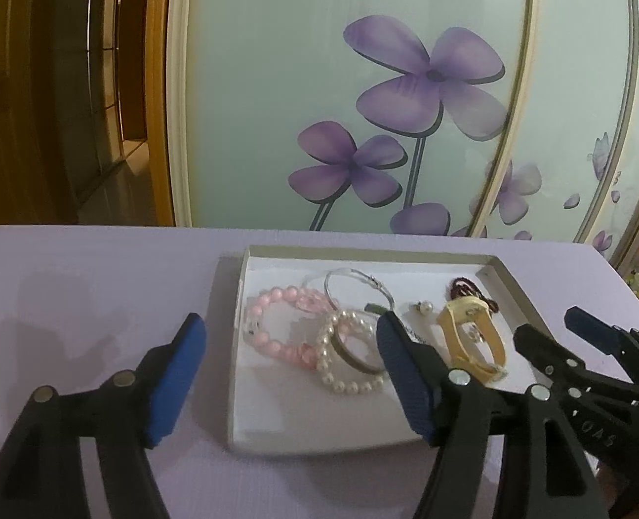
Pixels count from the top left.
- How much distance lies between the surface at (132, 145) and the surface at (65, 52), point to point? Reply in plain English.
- approx 159.8cm
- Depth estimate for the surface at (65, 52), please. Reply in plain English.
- Its depth is about 97.0cm.
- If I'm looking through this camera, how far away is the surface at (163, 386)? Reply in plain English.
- The camera is 7.3cm from the surface at (163, 386).
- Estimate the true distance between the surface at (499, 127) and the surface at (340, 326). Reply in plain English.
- Just about 73.8cm.
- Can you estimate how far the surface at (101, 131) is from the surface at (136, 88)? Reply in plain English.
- Best guess: 88.1cm.
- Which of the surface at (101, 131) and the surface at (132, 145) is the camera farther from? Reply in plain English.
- My answer is the surface at (132, 145).
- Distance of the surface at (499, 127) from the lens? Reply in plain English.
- 64.9cm or so.
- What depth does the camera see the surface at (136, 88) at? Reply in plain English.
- It's 224.1cm away.
